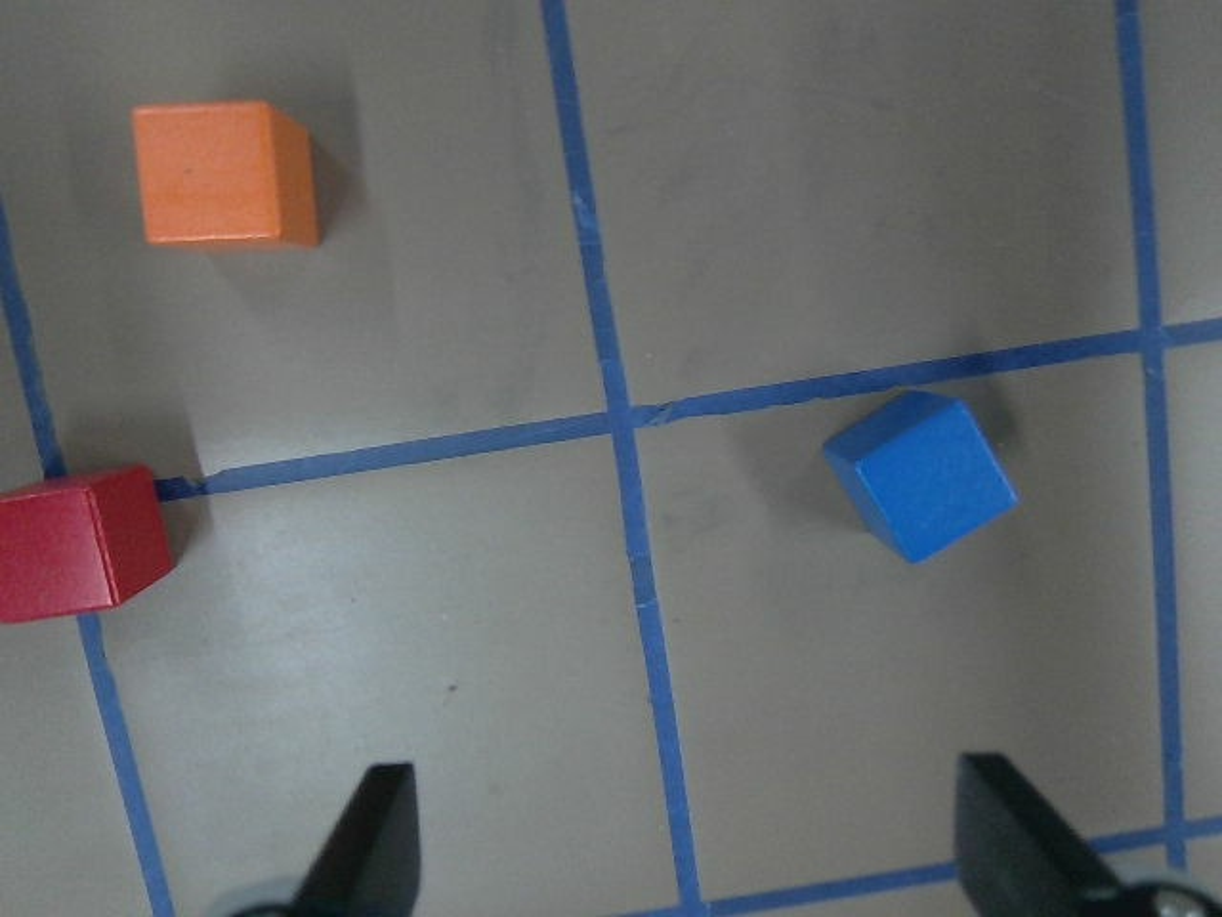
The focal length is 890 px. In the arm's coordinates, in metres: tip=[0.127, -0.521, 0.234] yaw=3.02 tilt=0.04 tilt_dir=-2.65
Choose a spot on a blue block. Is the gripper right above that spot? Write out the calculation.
Blue block: pixel (919, 469)
Spot straight below the gripper: (625, 541)
Gap right in the image: about 0.113 m
Gap up in the image: about 0.034 m
Image right, in the arm's axes = (cos(yaw), sin(yaw)) = (cos(3.02), sin(3.02)) = (-0.993, 0.121)
Image up, in the arm's axes = (-sin(yaw), cos(yaw)) = (-0.121, -0.993)
Move = gap right * image right + gap up * image up = 0.113 * (-0.993, 0.121) + 0.034 * (-0.121, -0.993) = (-0.116, -0.020) m
New position = tip + move = (0.127, -0.521) + (-0.116, -0.020) = (0.011, -0.541) m
Length of the move = sqrt((-0.116)^2 + (-0.020)^2) = 0.118 m
Lined up (within 0.02 m)? 0.118 >= 0.02, so no
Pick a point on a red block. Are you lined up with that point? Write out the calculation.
Red block: pixel (83, 539)
Spot straight below the gripper: (625, 541)
Gap right in the image: about -0.209 m
Gap up in the image: about 0.017 m
Image right, in the arm's axes = (cos(yaw), sin(yaw)) = (cos(3.02), sin(3.02)) = (-0.993, 0.121)
Image up, in the arm's axes = (-sin(yaw), cos(yaw)) = (-0.121, -0.993)
Move = gap right * image right + gap up * image up = -0.209 * (-0.993, 0.121) + 0.017 * (-0.121, -0.993) = (0.205, -0.042) m
New position = tip + move = (0.127, -0.521) + (0.205, -0.042) = (0.332, -0.563) m
Length of the move = sqrt(0.205^2 + (-0.042)^2) = 0.209 m
Lined up (within 0.02 m)? 0.209 >= 0.02, so no
